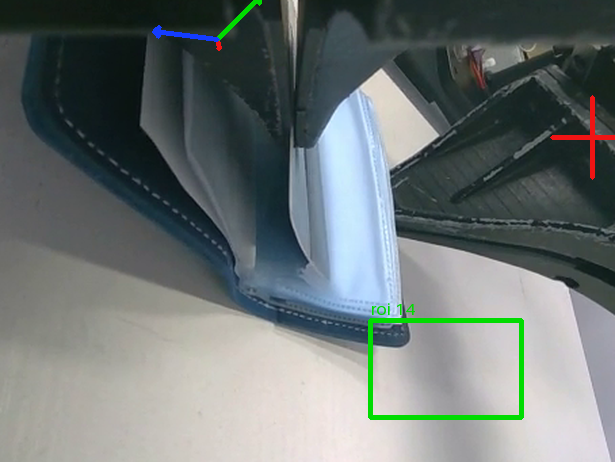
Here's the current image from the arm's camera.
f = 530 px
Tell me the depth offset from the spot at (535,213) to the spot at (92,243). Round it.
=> -6cm
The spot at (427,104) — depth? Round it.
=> 35cm
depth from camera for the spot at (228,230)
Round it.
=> 13cm
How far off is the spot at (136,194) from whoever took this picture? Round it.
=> 12cm
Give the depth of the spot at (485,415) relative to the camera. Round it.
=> 27cm
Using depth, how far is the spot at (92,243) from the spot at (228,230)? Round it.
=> 3cm
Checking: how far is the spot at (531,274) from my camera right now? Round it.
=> 42cm
